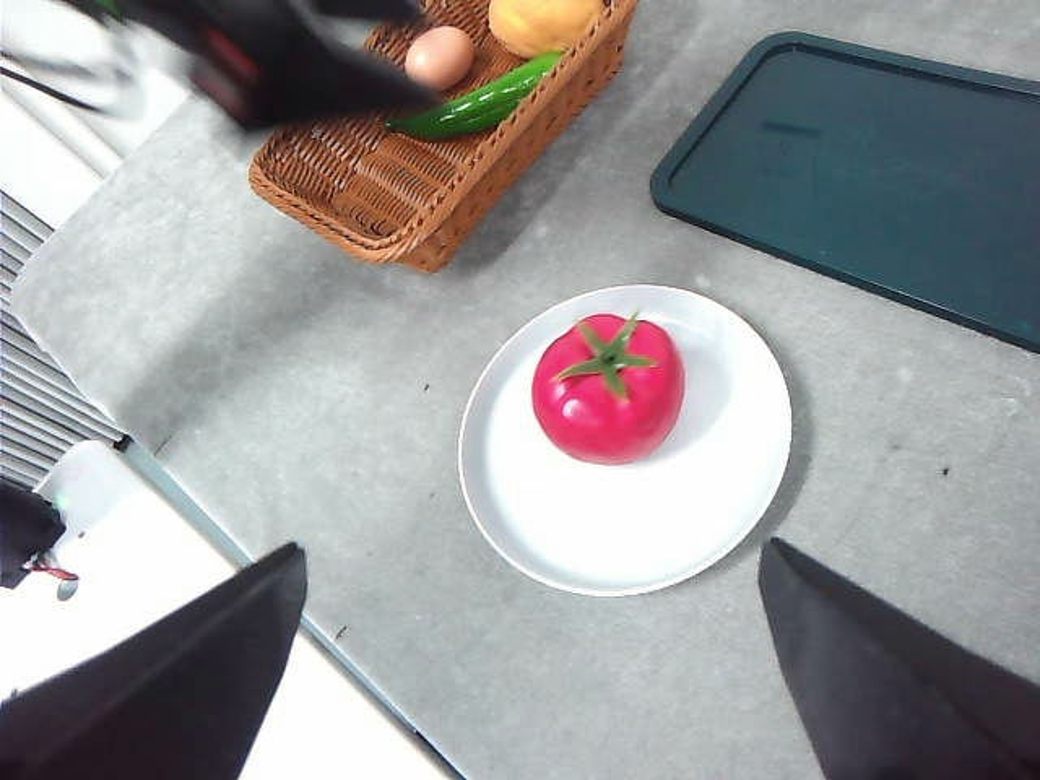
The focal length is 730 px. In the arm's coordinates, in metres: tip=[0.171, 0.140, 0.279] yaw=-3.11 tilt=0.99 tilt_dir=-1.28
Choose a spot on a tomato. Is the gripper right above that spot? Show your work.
Tomato: at (608, 385)
Going straight down, the gripper lands at: (745, 751)
Offset right in the picture: about -0.033 m
Offset up in the picture: about 0.155 m
Picture right, in the arm's axes = (cos(yaw), sin(yaw)) = (cos(-3.11), sin(-3.11)) = (-1.000, -0.032)
Picture up, in the arm's axes = (-sin(yaw), cos(yaw)) = (0.032, -1.000)
Move = offset right * picture right + offset up * picture up = -0.033 * (-1.000, -0.032) + 0.155 * (0.032, -1.000) = (0.038, -0.154) m
Target = tip + move = (0.171, 0.140) + (0.038, -0.154) = (0.209, -0.014) m
Distance to move = sqrt(0.038^2 + (-0.154)^2) = 0.159 m
Lined up (within 0.02 m)? 0.159 >= 0.02, so no
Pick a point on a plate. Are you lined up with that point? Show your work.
Plate: at (590, 528)
Going straight down, the gripper lands at: (745, 751)
Offset right in the picture: about -0.065 m
Offset up in the picture: about 0.108 m
Picture right, in the arm's axes = (cos(yaw), sin(yaw)) = (cos(-3.11), sin(-3.11)) = (-1.000, -0.032)
Picture up, in the arm's axes = (-sin(yaw), cos(yaw)) = (0.032, -1.000)
Move = offset right * picture right + offset up * picture up = -0.065 * (-1.000, -0.032) + 0.108 * (0.032, -1.000) = (0.068, -0.106) m
Target = tip + move = (0.171, 0.140) + (0.068, -0.106) = (0.239, 0.034) m
Distance to move = sqrt(0.068^2 + (-0.106)^2) = 0.126 m
Lined up (within 0.02 m)? 0.126 >= 0.02, so no
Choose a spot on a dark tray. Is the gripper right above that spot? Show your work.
Dark tray: at (879, 169)
Going straight down, the gripper lands at: (745, 751)
Offset right in the picture: about 0.125 m
Offset up in the picture: about 0.303 m
Picture right, in the arm's axes = (cos(yaw), sin(yaw)) = (cos(-3.11), sin(-3.11)) = (-1.000, -0.032)
Picture up, in the arm's axes = (-sin(yaw), cos(yaw)) = (0.032, -1.000)
Move = offset right * picture right + offset up * picture up = 0.125 * (-1.000, -0.032) + 0.303 * (0.032, -1.000) = (-0.115, -0.307) m
Target = tip + move = (0.171, 0.140) + (-0.115, -0.307) = (0.056, -0.167) m
Distance to move = sqrt((-0.115)^2 + (-0.307)^2) = 0.328 m
Lined up (within 0.02 m)? 0.328 >= 0.02, so no
